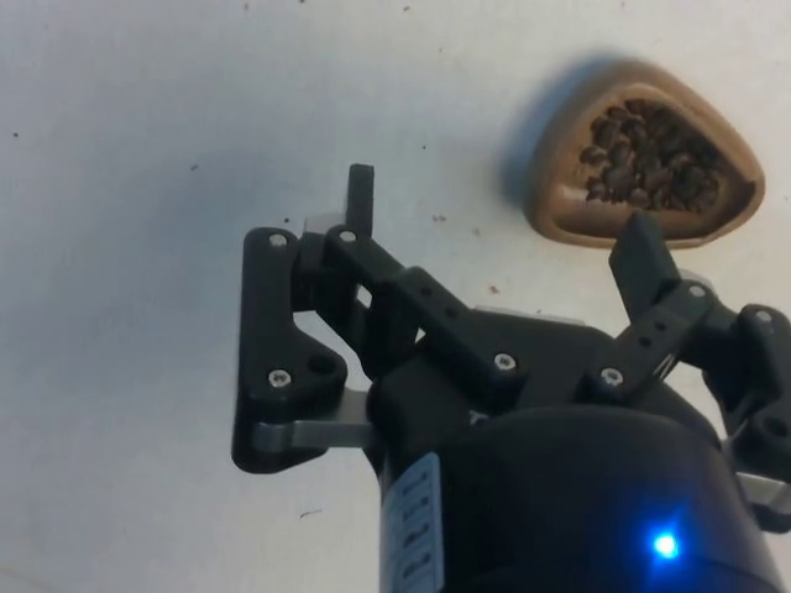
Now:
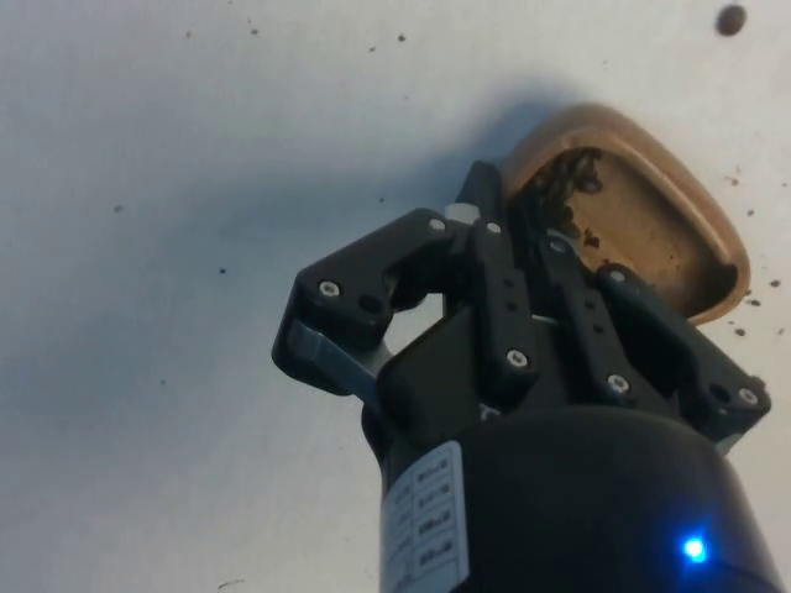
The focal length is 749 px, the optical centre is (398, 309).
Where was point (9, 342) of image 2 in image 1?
[108, 291]
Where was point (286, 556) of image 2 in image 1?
[358, 487]
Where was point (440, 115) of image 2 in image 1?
[472, 64]
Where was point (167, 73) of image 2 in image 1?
[229, 42]
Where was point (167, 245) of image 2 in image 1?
[237, 198]
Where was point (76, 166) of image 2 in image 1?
[156, 130]
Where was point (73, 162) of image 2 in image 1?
[154, 127]
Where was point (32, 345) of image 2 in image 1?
[128, 293]
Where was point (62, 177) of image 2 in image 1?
[145, 140]
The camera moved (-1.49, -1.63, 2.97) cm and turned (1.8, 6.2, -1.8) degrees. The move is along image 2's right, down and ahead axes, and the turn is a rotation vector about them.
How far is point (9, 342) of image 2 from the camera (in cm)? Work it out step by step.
Same point in image 1: (108, 291)
Lens distortion: small
Corrected for the turn = (108, 291) rotated by (-1.8, -6.2, 1.8) degrees = (11, 303)
Shift in y = 303 − 342 = -39 px
Pixels from centre = 303 − 309 = -6 px
Depth = (focal length × move down − pixels from centre × move ahead) ÷ shift = (749 × (-1.63) − (-6) × 2.97) ÷ (-39) = (-1220.87 − (-17.82)) ÷ (-39) = -1203.05 ÷ (-39) = 30.8 cm
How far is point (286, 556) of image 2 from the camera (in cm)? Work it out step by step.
Same point in image 1: (358, 487)
Lens distortion: small
Corrected for the turn = (358, 487) rotated by (-1.8, -6.2, 1.8) degrees = (269, 512)
Shift in y = 512 − 556 = -44 px
Pixels from centre = 512 − 309 = 203 px
Depth = (focal length × move down − pixels from centre × move ahead) ÷ shift = (749 × (-1.63) − 203 × 2.97) ÷ (-44) = (-1220.87 − 602.91) ÷ (-44) = -1823.78 ÷ (-44) = 41.4 cm
